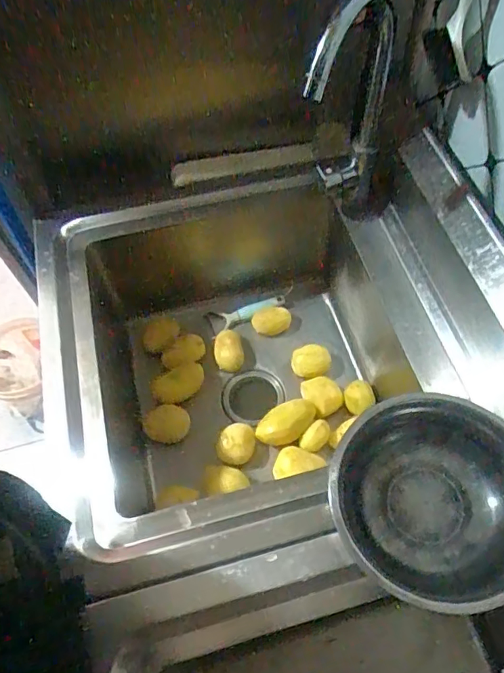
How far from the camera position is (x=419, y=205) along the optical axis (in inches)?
27.97

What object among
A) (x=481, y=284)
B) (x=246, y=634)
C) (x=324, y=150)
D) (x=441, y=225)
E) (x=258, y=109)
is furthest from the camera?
(x=324, y=150)

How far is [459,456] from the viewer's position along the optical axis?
1.784 ft

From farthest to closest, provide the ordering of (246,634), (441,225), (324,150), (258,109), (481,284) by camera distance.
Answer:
(324,150) > (258,109) > (441,225) > (481,284) > (246,634)

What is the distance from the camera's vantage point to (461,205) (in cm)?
63.9

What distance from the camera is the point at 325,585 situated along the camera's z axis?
50.7cm

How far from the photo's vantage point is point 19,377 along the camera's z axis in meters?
1.379

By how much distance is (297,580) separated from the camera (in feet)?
1.672

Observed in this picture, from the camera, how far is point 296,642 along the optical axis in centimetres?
66.9

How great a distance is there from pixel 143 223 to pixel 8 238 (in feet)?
0.961

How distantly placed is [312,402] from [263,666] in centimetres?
40.2

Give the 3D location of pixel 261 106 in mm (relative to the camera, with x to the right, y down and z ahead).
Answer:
(16, -341, 771)

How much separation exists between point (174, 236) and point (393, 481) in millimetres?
570

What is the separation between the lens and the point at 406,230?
2.445 feet

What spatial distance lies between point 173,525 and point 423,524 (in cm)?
28.3

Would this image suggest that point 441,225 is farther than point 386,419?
Yes

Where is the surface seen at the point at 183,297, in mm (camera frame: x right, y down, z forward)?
(-134, -74, 995)

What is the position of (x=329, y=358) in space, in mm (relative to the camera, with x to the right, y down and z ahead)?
(142, 41, 894)

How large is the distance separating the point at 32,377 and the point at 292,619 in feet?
3.515

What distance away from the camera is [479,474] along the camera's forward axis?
20.99 inches

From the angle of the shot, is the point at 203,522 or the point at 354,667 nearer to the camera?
the point at 203,522

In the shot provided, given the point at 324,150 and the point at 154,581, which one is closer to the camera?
the point at 154,581

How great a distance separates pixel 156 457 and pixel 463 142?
2.235ft
